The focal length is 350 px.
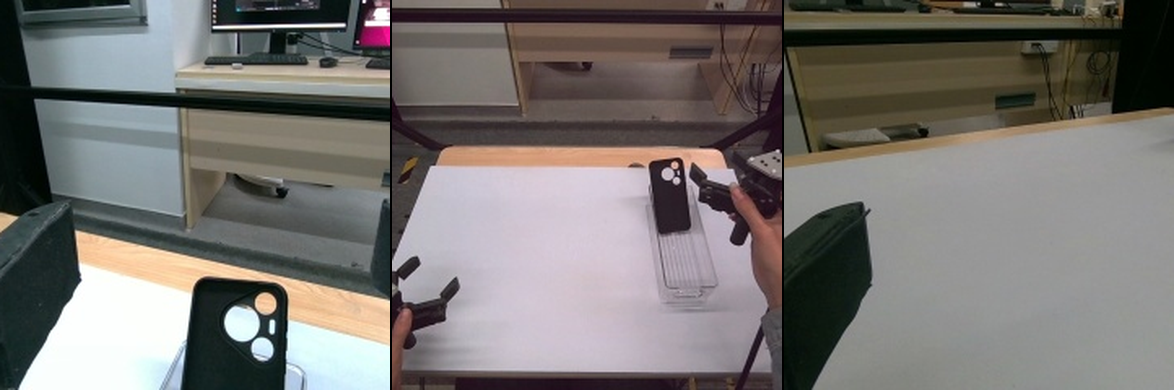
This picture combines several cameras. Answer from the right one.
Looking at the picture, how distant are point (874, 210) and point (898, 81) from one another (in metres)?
1.213

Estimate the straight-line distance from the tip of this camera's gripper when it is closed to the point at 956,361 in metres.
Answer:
0.117

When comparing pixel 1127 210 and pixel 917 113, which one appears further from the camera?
pixel 917 113

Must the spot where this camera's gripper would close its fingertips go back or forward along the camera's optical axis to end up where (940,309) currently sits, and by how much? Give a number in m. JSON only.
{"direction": "forward", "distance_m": 0.112}

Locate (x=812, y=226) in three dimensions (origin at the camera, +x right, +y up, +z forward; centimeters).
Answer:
(-3.9, -0.7, 8.4)

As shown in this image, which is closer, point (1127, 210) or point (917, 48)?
point (1127, 210)

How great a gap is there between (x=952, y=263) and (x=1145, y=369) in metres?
0.142

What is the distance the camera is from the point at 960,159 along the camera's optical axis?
43.8 centimetres

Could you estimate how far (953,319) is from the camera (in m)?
0.218

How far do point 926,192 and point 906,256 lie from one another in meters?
0.104

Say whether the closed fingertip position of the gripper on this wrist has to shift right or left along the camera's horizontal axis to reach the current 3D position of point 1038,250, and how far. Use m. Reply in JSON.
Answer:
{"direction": "right", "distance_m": 0.032}

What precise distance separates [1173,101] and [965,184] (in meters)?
1.212

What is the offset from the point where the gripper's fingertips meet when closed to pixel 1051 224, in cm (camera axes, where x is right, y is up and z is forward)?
(4.9, -1.9, 19.6)

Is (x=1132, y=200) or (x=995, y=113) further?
(x=995, y=113)

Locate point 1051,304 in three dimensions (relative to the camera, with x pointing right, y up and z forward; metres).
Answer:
(0.047, -0.071, 0.228)

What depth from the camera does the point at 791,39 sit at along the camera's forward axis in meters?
0.950

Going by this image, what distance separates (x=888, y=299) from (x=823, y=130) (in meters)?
1.335

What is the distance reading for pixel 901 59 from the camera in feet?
4.556

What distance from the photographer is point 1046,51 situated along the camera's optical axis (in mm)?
1587

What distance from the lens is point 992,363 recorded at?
19.1 centimetres

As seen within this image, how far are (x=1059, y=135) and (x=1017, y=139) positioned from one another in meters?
0.067

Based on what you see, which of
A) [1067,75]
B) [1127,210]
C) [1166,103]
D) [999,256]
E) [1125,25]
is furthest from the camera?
[1067,75]

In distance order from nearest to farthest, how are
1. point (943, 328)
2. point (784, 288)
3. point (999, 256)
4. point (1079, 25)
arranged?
1. point (784, 288)
2. point (943, 328)
3. point (999, 256)
4. point (1079, 25)

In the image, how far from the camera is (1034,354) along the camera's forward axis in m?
0.195

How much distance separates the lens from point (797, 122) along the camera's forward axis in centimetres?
132.4

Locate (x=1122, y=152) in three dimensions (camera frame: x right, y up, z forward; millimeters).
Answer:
(194, 58, 466)

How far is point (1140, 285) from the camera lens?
241mm
